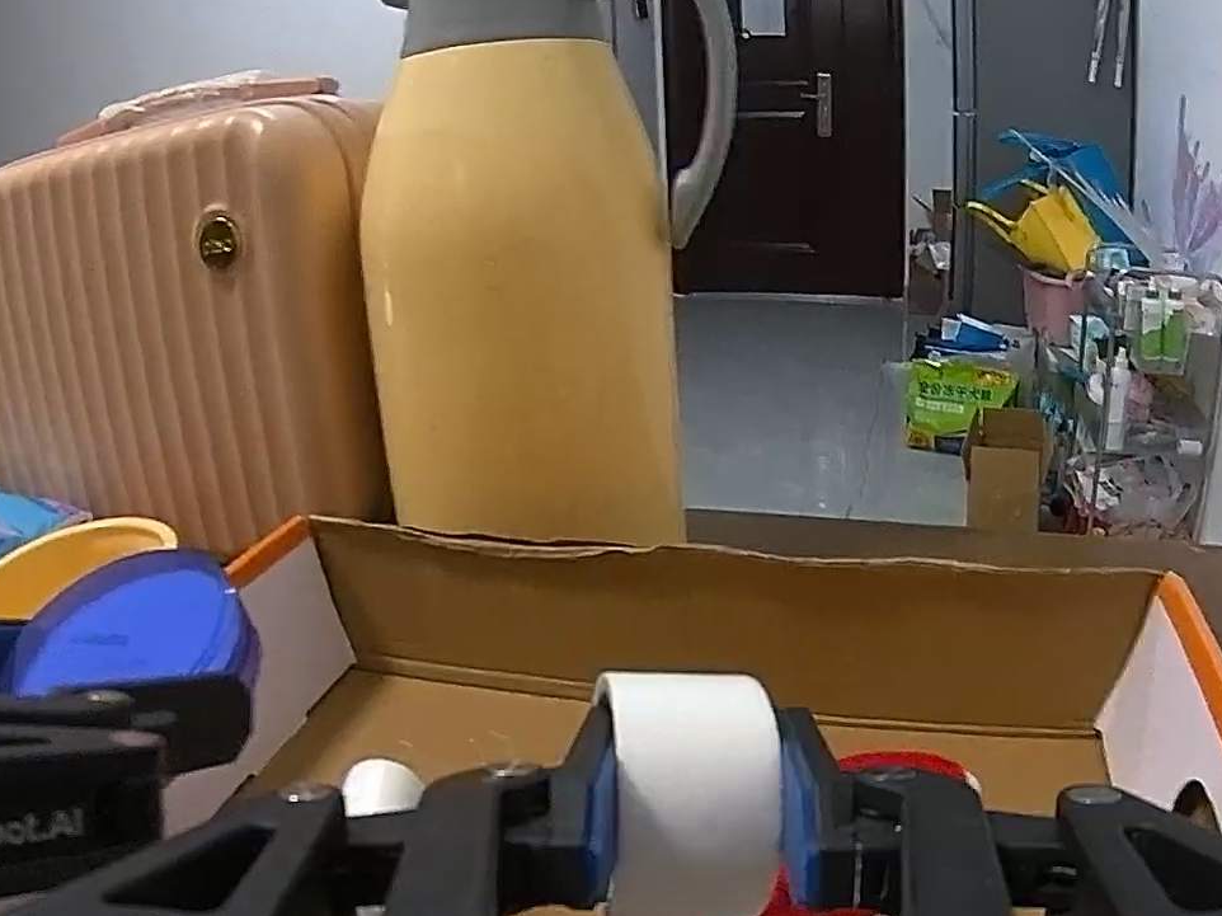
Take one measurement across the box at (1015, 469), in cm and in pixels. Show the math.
True size ~ 18.4 cm
Edges: (964, 465), (1047, 472)
Apparent size = sqrt((1047 - 964)**2 + (472 - 465)**2) = 83 px
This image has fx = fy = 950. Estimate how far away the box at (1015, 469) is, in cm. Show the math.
Distance = focal length * true size / apparent size = 950 * 18.4 / 83 = 210.6 cm
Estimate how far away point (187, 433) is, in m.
0.417
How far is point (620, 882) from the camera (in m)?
0.116
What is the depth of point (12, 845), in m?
0.090
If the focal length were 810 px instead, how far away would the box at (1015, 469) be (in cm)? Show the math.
Distance = focal length * true size / apparent size = 810 * 18.4 / 83 = 179.6 cm
